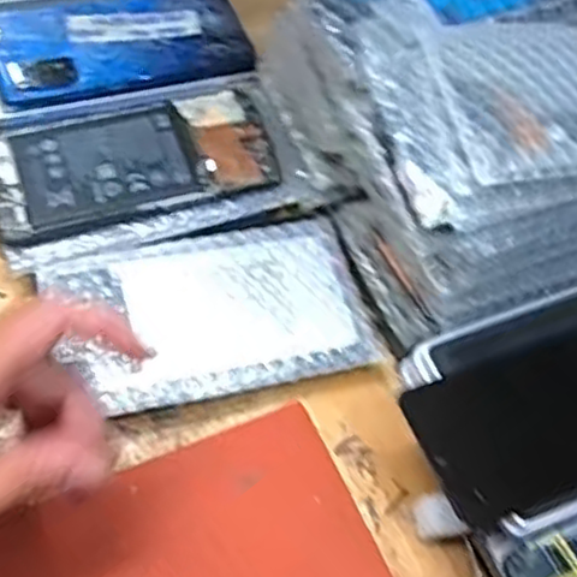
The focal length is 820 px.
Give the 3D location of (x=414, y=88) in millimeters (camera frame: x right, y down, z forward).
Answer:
(55, -89, 380)

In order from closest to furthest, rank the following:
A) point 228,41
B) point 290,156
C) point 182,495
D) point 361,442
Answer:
point 182,495
point 361,442
point 290,156
point 228,41

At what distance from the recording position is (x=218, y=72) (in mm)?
516

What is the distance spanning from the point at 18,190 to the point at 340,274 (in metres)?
0.183

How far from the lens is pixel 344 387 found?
1.479 feet

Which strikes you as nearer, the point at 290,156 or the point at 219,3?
the point at 290,156

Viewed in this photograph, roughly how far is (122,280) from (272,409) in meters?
0.104

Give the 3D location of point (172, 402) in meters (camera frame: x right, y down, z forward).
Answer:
(-0.058, 0.056, 0.402)

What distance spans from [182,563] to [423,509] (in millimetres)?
120

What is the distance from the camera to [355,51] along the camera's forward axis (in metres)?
0.391

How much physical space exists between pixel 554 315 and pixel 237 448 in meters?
0.172

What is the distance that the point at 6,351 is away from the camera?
27.6 centimetres

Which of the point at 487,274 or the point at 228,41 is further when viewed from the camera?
the point at 228,41

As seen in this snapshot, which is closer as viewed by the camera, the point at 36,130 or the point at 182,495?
the point at 182,495

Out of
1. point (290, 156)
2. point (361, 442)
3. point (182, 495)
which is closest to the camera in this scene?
point (182, 495)

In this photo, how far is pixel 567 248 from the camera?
422 millimetres

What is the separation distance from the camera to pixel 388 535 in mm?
413

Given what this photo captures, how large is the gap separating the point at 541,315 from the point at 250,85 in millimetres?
221

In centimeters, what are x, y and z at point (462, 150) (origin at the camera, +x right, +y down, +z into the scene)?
(7.3, -5.9, 36.5)

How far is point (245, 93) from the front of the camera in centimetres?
50.0

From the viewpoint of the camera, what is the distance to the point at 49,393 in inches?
11.97

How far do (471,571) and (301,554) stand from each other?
0.085m

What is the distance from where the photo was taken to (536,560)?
1.227 feet
